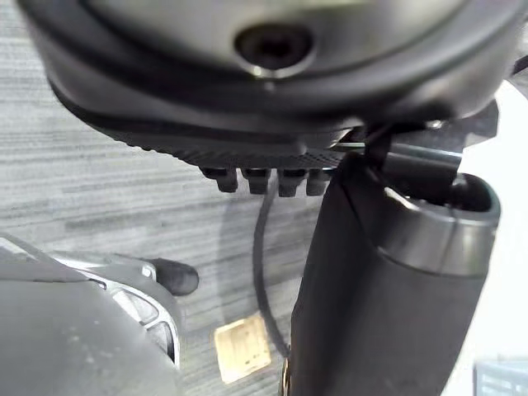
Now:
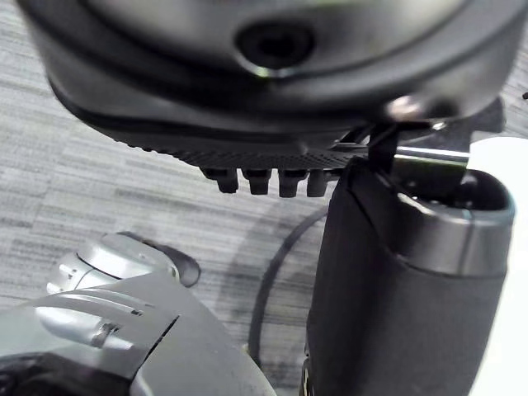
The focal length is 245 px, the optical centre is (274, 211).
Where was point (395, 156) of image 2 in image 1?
moved
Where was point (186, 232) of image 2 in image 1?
[177, 234]
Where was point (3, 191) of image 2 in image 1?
out of view
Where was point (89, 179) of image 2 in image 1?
[58, 220]
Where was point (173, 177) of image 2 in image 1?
[142, 187]
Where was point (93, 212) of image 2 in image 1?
[79, 250]
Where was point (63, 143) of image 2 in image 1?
[12, 194]
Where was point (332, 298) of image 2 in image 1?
on the gripper
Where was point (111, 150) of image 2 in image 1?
[66, 182]
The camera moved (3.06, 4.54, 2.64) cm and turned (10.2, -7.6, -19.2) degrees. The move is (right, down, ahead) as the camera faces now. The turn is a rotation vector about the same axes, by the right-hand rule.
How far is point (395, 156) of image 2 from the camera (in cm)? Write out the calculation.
Match in image 1: it moved, so can't triangulate
Depth: about 5.2 cm
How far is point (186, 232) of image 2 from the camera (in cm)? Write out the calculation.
Match in image 1: (177, 234)
Lens distortion: small
With the camera's turn undone = (177, 234) rotated by (-10.2, 7.6, 19.2) degrees = (202, 249)
Disparity in y = 249 - 232 = 17 px
Pixels from centre = 249 - 211 = 38 px
Depth = (focal length * move down - pixels from centre * move ahead) / disparity = (245 * 4.54 - 38 * 2.64) / 17 = (1112.3 - 100.32) / 17 = 1011.98 / 17 = 59.5 cm
